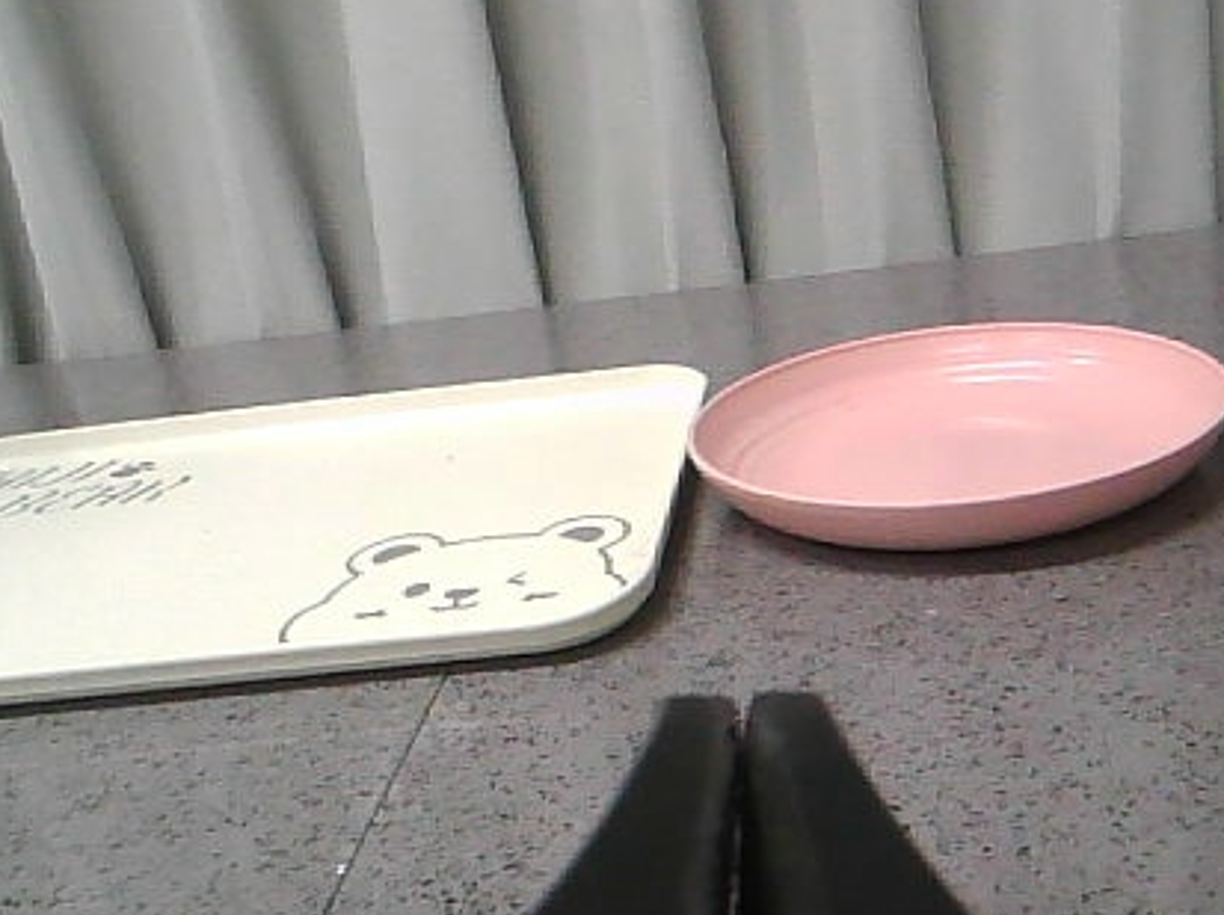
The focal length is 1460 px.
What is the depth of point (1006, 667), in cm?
40.7
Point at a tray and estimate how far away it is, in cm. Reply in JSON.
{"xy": [469, 519], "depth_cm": 55.9}
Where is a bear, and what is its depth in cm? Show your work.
Position in the image: (410, 578)
Opposite edges: (328, 593), (614, 564)
Apparent size = √((614 − 328)² + (593 − 564)²) = 287 px
Real size ≈ 10.1 cm
Depth = focal length × real size / apparent size = 1460 × 10.1 / 287 = 51.4 cm
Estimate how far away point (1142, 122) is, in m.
0.861
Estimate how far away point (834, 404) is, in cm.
60.7
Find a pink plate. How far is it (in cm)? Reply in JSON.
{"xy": [958, 436], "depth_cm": 57.2}
